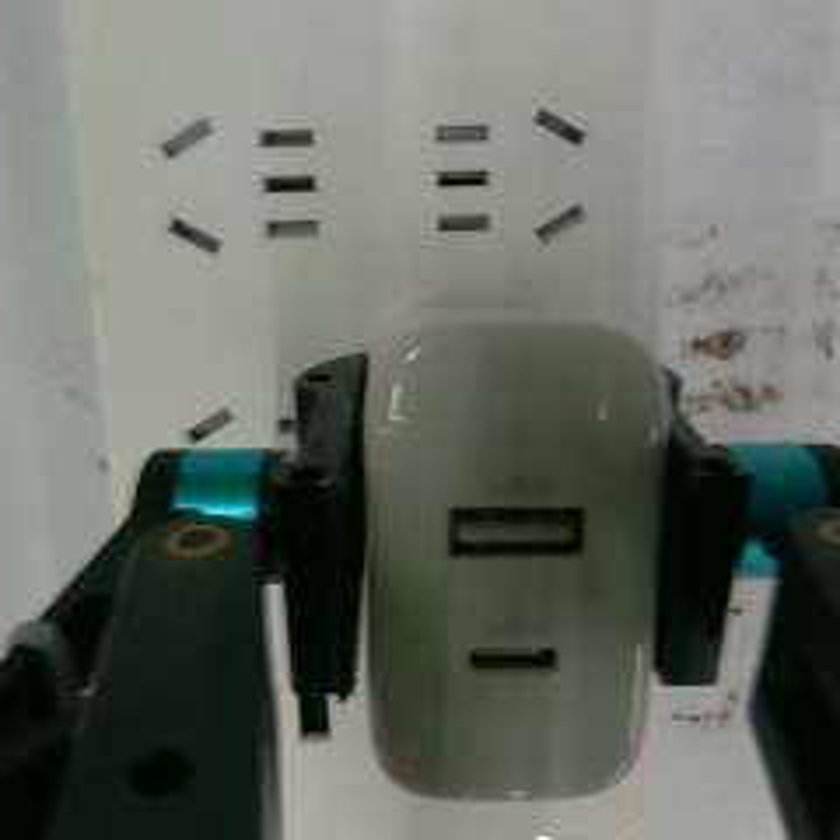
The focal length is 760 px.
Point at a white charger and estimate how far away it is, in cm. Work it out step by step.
Location: (516, 404)
Edge pixels: (372, 556), (652, 556)
Span in pixels = 652 - 372 = 280 px
Physical span ≈ 3.1 cm
Distance from the camera = focal length × physical span / span in pixels = 760 × 3.1 / 280 = 8.4 cm
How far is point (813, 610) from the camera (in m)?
0.067
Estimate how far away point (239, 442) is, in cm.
11.7
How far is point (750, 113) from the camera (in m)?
0.138
